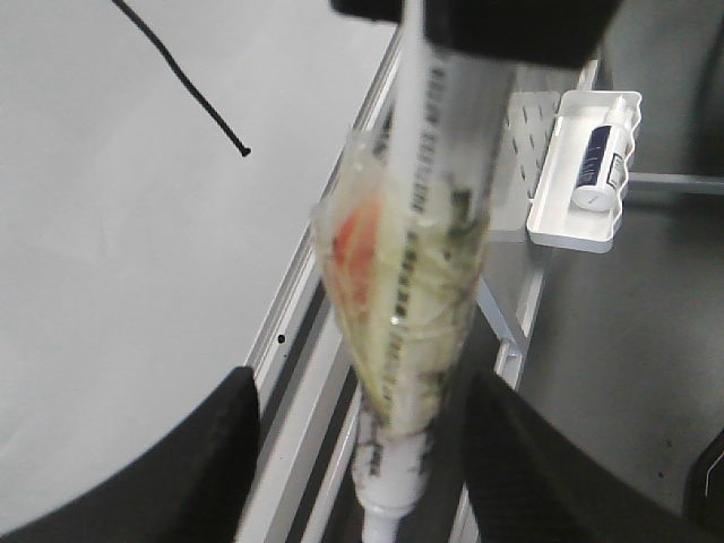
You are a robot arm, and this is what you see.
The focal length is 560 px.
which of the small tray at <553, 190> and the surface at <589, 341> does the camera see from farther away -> The surface at <589, 341>.
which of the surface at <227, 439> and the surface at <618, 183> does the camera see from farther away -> The surface at <618, 183>.
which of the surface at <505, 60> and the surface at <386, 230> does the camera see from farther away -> The surface at <386, 230>.
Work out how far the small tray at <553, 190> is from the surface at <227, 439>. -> About 0.586 m.
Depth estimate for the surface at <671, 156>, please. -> About 1.079 m.
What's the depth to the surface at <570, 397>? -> About 0.952 m.
